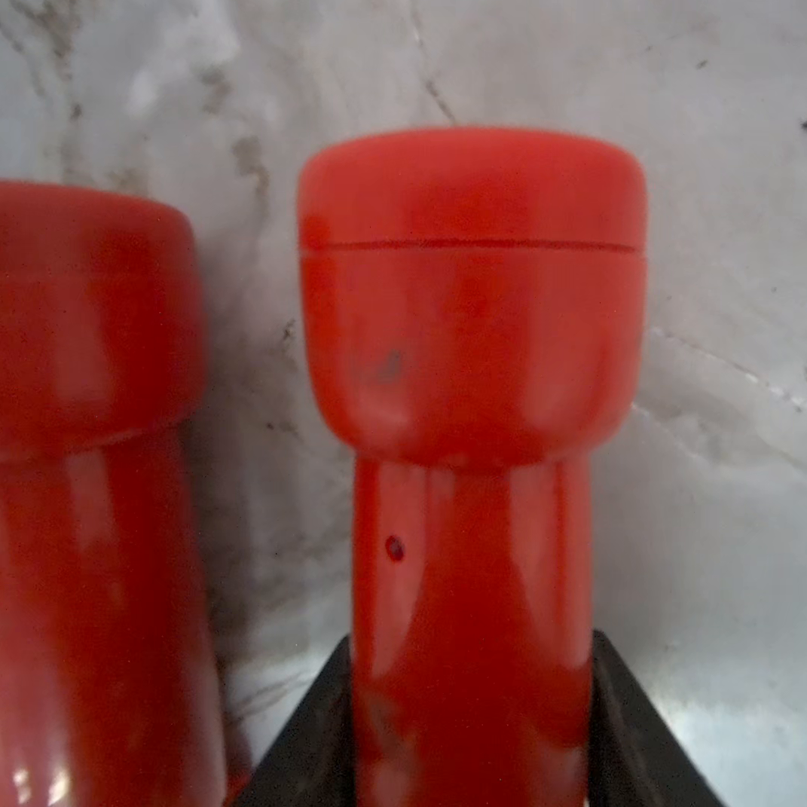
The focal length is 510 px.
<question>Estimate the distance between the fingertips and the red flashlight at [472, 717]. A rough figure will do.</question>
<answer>3 cm</answer>
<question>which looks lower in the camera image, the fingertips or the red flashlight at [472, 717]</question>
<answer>the red flashlight at [472, 717]</answer>
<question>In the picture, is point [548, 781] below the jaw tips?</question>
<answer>yes</answer>
